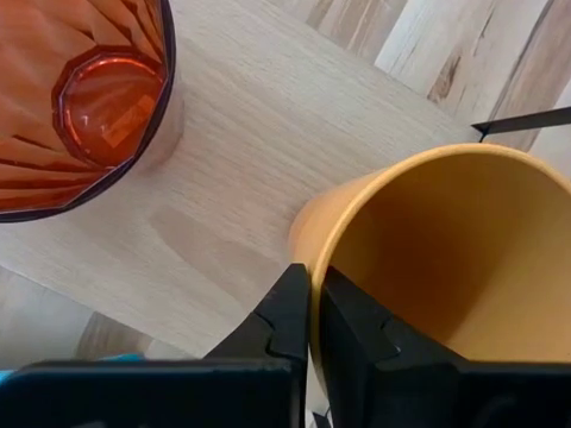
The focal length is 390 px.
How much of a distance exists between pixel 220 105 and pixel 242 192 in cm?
5.2

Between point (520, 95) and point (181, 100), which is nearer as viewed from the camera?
point (181, 100)

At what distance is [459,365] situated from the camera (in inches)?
1.49

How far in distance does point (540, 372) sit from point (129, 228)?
21.8cm

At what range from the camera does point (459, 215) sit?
141 mm

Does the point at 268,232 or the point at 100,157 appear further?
the point at 268,232

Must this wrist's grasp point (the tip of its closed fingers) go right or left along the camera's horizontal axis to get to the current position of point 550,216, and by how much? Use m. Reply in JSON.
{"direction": "right", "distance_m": 0.067}

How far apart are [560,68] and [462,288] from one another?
9.15 inches

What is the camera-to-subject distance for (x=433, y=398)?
0.043 meters

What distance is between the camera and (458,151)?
3.86 inches

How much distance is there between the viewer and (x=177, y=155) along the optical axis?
0.222 metres

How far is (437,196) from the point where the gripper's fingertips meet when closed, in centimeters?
6.2

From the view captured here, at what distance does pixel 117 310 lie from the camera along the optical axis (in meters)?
0.223

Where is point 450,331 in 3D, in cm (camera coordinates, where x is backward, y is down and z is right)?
(-14.4, 4.4, 6.2)

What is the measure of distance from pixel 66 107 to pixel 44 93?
0.011 metres

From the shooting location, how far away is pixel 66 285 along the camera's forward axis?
0.217 metres

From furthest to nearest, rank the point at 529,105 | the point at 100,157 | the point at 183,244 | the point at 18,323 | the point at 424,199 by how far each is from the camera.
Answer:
the point at 529,105
the point at 18,323
the point at 183,244
the point at 100,157
the point at 424,199

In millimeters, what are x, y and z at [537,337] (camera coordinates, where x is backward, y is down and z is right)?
(-116, 37, 77)

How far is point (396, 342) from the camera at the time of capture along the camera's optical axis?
64mm

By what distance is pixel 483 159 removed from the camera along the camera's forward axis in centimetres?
10.5

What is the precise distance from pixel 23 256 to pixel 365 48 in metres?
0.250

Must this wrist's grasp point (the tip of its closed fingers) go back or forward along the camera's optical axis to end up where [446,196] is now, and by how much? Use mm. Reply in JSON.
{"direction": "forward", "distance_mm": 29}

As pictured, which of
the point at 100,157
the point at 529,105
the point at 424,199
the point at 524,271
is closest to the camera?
the point at 524,271

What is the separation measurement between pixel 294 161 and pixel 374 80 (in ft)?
0.223

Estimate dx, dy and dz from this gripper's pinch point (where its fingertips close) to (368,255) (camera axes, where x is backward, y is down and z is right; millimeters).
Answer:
(-73, -1, 30)

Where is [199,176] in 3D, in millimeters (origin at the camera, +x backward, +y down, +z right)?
(-224, -22, -50)
